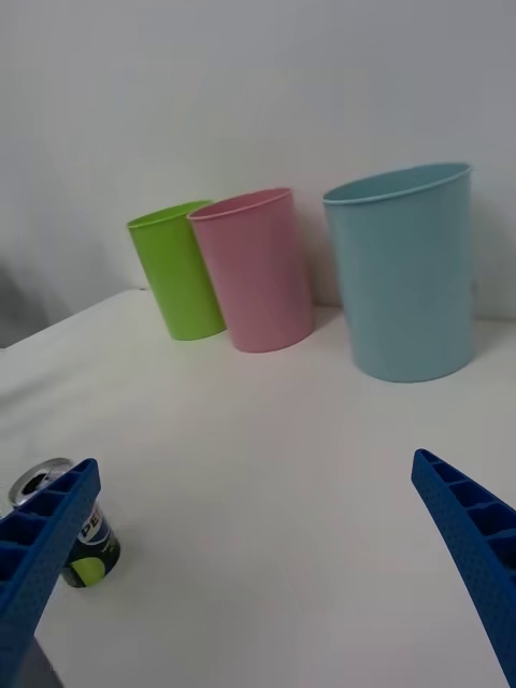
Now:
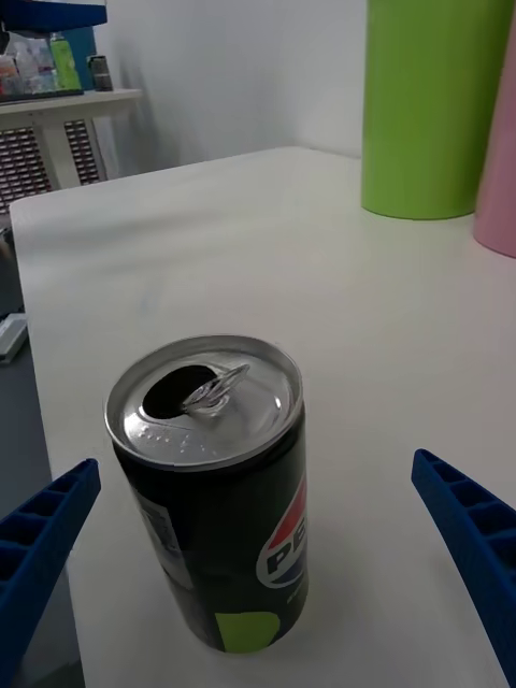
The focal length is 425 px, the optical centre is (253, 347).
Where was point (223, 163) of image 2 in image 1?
[77, 320]
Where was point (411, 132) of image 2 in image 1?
[177, 293]
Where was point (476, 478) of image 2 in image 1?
[199, 482]
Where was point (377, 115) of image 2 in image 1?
[156, 286]
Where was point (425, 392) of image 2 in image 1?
[185, 450]
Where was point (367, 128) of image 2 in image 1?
[154, 293]
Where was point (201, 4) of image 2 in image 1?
[32, 202]
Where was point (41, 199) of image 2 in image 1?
out of view
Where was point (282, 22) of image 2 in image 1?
[95, 212]
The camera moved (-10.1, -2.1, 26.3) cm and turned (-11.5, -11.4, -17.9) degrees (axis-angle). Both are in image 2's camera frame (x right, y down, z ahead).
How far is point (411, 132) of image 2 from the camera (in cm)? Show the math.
In image 1: (177, 293)
Lens distortion: small
Corrected for the turn = (177, 293) rotated by (11.5, 11.4, 17.9) degrees = (294, 196)
Parallax in x = 294 - 411 = -117 px
Pixels from centre = 294 - 253 = 41 px
Depth = (focal length × move right - pixels from centre × move ahead) / parallax = (425 × (-10.1) - 41 × 26.3) / (-117) = (-4292.5 - 1078.3) / (-117) = -5370.8 / (-117) = 45.9 cm
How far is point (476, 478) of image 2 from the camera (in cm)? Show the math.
In image 1: (199, 482)
Lens distortion: small
Corrected for the turn = (199, 482) rotated by (11.5, 11.4, 17.9) degrees = (259, 384)
Parallax in x = 259 - 476 = -217 px
Pixels from centre = 259 - 253 = 6 px
Depth = (focal length × move right - pixels from centre × move ahead) / parallax = (425 × (-10.1) - 6 × 26.3) / (-217) = (-4292.5 - 157.8) / (-217) = -4450.3 / (-217) = 20.5 cm
